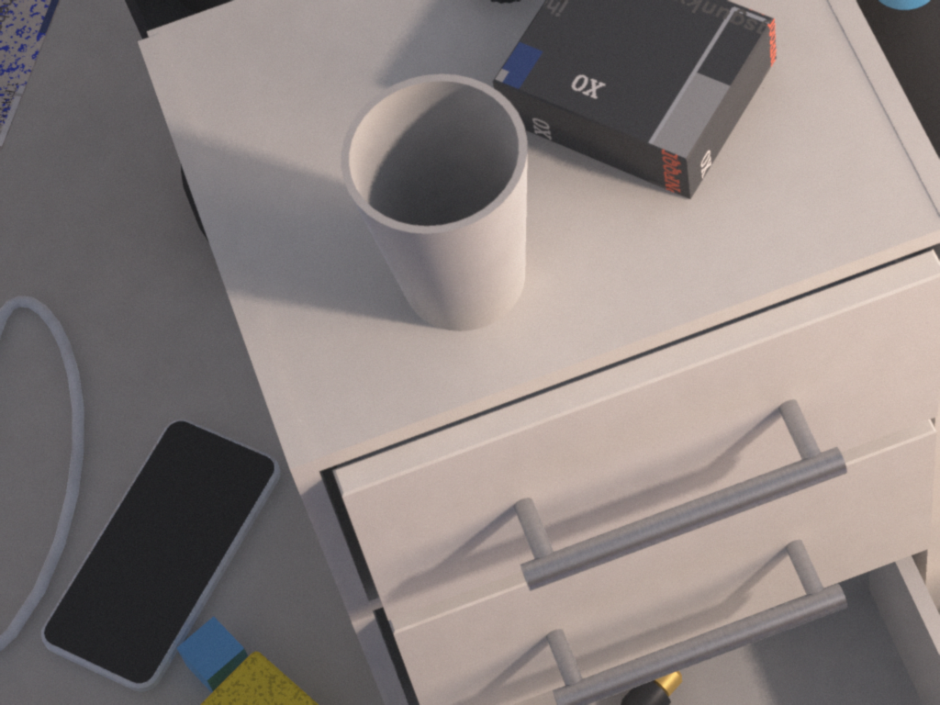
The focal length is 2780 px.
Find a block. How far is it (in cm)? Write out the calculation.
Position in the image: (212, 654)
Endpoints: (193, 633), (230, 673)
Size in the image = sqrt((230 - 193)**2 + (673 - 633)**2) = 54 px
True size ~ 2.8 cm
Depth = focal length * true size / size in the image = 2780 * 2.8 / 54 = 144.1 cm
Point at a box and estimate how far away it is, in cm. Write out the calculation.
Position in the image: (640, 81)
Endpoints: (530, 24), (741, 113)
Size in the image = sqrt((741 - 530)**2 + (113 - 24)**2) = 229 px
True size ~ 8.8 cm
Depth = focal length * true size / size in the image = 2780 * 8.8 / 229 = 106.8 cm
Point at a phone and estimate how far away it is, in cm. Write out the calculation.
Position in the image: (161, 554)
Endpoints: (91, 670), (228, 438)
Size in the image = sqrt((228 - 91)**2 + (670 - 438)**2) = 269 px
True size ~ 14.4 cm
Depth = focal length * true size / size in the image = 2780 * 14.4 / 269 = 148.8 cm
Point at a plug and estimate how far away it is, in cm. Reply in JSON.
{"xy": [654, 691], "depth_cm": 135.8}
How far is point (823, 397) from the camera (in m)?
1.090
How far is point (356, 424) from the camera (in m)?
1.024
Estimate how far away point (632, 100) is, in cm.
104.3
